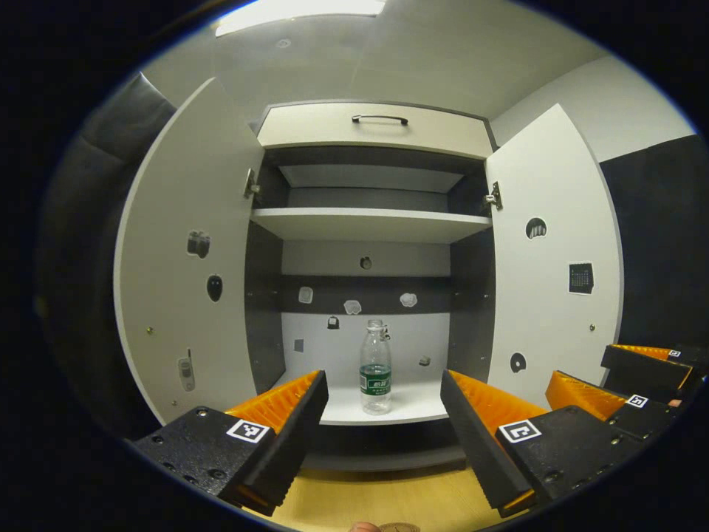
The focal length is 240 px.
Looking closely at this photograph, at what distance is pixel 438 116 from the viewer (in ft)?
1.29

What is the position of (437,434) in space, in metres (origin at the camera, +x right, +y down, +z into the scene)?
(0.203, 0.518, 0.451)

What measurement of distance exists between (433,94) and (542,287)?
186.8cm

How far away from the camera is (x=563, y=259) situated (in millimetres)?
210

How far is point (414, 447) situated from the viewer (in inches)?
16.22

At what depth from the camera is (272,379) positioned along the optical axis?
49.1 centimetres

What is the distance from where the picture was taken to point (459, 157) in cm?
40.7

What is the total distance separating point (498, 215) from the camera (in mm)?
369

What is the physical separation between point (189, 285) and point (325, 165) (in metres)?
0.42

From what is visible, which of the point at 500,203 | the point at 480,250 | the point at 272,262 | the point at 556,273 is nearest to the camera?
the point at 556,273

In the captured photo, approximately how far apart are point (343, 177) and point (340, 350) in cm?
53.8

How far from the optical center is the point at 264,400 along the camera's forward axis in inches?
3.93

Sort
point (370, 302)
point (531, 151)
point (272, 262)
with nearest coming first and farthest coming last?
point (531, 151)
point (272, 262)
point (370, 302)

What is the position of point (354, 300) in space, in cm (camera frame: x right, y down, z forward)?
(0.0, 10.7, 64.2)

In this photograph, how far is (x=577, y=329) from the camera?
17.3 cm

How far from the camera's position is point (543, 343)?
0.759 ft

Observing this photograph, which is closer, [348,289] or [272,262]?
[272,262]

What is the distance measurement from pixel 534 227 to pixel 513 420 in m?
0.32

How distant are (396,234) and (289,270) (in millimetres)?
321

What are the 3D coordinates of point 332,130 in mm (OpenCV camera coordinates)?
(-52, -299, 391)

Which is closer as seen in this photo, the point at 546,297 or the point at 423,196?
the point at 546,297

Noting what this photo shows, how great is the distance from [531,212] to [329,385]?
627 millimetres

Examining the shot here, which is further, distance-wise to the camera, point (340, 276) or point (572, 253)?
point (340, 276)
